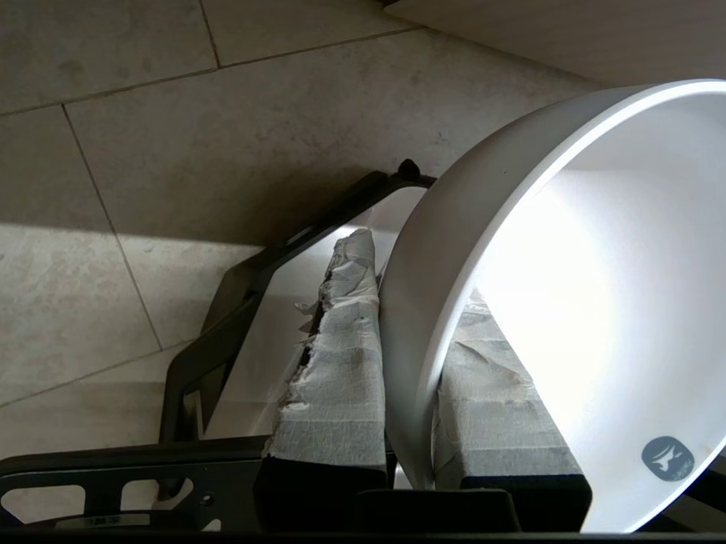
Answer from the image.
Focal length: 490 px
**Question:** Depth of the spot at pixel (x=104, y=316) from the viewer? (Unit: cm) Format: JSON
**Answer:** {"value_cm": 62}

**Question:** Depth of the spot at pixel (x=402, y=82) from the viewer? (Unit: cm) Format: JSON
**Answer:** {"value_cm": 68}

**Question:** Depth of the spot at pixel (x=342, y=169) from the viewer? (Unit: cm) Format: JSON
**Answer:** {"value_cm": 69}

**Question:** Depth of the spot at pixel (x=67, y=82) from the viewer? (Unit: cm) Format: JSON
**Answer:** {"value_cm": 54}

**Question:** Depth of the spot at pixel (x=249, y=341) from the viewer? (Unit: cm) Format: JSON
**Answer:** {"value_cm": 46}

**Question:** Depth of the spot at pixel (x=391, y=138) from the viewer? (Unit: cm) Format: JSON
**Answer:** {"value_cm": 70}

